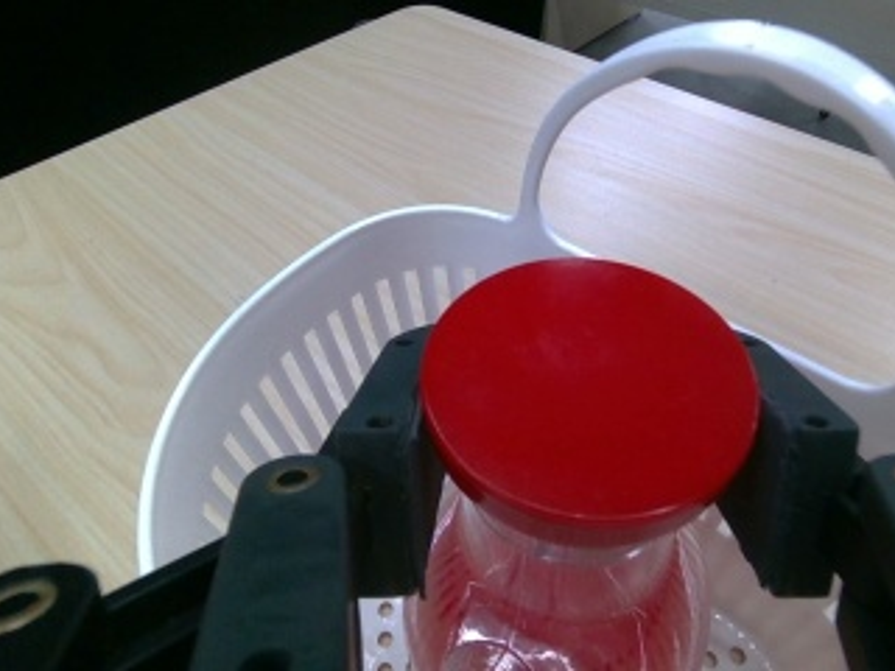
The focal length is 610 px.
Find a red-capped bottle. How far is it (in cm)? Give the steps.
Position in the image: (591, 398)
Edges: (446, 461), (728, 478)
Size in the image = √((728 − 446)² + (478 − 461)²) = 283 px
Real size ≈ 3.0 cm
Depth = focal length × real size / size in the image = 610 × 3.0 / 283 = 6.5 cm
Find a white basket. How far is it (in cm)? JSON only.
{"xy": [269, 381], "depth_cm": 14.9}
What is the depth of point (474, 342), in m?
0.076
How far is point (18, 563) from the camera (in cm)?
19.8
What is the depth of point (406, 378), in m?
0.082
